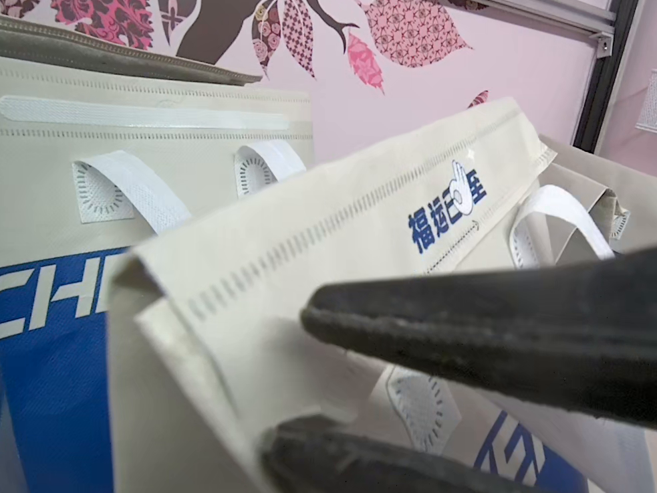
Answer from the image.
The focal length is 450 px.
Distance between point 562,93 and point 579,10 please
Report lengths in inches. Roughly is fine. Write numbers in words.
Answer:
five inches
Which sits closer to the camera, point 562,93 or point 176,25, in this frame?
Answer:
point 176,25
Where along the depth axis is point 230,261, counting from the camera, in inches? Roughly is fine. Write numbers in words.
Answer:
three inches
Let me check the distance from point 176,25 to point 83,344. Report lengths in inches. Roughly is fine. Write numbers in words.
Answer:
sixteen inches
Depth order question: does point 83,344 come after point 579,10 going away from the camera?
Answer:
no
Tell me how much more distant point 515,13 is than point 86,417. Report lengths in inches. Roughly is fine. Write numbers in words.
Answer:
sixteen inches
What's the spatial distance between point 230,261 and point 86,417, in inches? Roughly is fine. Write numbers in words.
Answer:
nine inches
